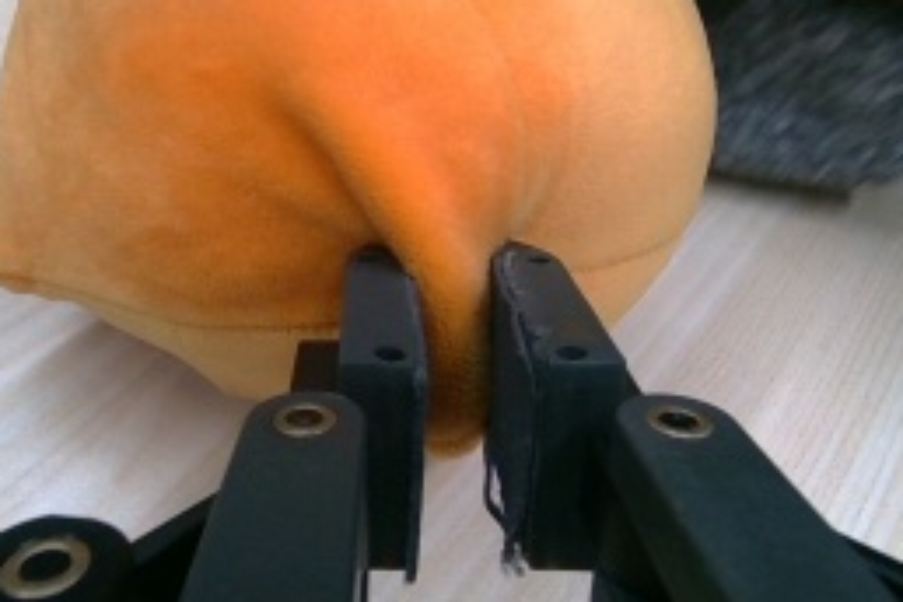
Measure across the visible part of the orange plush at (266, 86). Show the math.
Actual span ≈ 11.2 cm
Endpoints: (19, 11), (692, 215)
Span in pixels = √((692 − 19)² + (215 − 11)²) = 703 px
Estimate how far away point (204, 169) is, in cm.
9.7
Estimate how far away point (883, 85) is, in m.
0.199
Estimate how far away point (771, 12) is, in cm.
19.7
